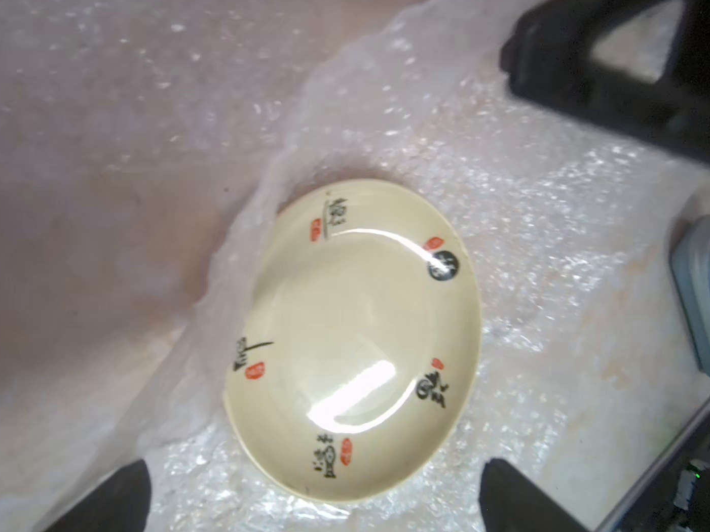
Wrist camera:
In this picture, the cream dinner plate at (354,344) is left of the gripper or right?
right

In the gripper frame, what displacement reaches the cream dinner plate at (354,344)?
right by 0.9 inches, down by 0.9 inches, forward by 3.6 inches

